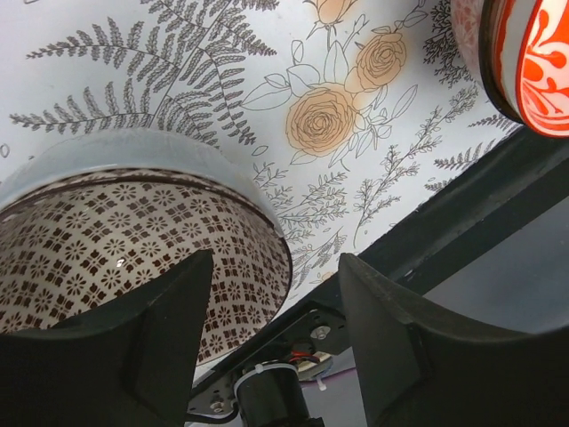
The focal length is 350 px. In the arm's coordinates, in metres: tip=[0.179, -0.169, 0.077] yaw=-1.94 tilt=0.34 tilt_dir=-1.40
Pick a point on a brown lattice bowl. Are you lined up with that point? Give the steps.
Brown lattice bowl: at (87, 236)
Where the gripper would land: (274, 258)
Offset right in the picture ≈ -0.079 m
Offset up in the picture ≈ -0.001 m
Picture right, in the arm's axes = (cos(yaw), sin(yaw)) = (cos(-1.94), sin(-1.94)) = (-0.361, -0.933)
Picture up, in the arm's axes = (-sin(yaw), cos(yaw)) = (0.933, -0.361)
Move = offset right × picture right + offset up × picture up = -0.079 × (-0.361, -0.933) + (-0.001) × (0.933, -0.361) = (0.028, 0.074) m
Goal = tip + move = (0.179, -0.169) + (0.028, 0.074) = (0.207, -0.095) m
Distance to move = √(0.028² + 0.074²) = 0.079 m
Lined up (within 0.02 m)? 0.079 ≥ 0.02, so no
